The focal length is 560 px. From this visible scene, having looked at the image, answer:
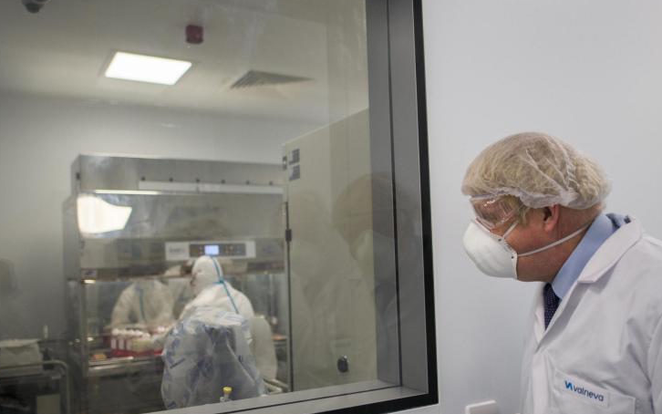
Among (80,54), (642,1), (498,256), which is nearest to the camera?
(498,256)

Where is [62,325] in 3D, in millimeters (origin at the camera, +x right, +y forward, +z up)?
(-690, 1427, -303)

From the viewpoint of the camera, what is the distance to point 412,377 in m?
1.34

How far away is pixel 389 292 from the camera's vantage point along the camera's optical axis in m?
1.41

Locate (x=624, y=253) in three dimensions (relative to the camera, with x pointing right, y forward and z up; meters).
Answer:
(0.57, 1.12, -0.09)

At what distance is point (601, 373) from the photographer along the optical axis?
1.05 m

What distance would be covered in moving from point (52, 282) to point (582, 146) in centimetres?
146

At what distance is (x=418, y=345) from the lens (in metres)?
1.32

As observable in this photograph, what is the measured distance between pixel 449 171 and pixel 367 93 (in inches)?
11.6

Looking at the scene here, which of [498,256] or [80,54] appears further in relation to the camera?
[80,54]

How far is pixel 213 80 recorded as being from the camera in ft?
6.05

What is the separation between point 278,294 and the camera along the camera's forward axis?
222cm

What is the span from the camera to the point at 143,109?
1686 mm

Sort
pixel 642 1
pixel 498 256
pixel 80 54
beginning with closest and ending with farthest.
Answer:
pixel 498 256, pixel 80 54, pixel 642 1

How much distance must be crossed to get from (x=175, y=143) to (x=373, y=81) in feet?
2.49

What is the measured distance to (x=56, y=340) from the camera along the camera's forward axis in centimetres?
139

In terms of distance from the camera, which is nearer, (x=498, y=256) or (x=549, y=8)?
(x=498, y=256)

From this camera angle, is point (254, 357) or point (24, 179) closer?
point (24, 179)

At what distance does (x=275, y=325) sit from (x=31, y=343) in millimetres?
857

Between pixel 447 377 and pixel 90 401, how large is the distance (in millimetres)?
839

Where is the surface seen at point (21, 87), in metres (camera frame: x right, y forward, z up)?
(-0.78, 1.39, 0.30)

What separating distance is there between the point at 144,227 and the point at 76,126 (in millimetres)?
503

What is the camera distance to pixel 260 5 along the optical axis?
1.48m
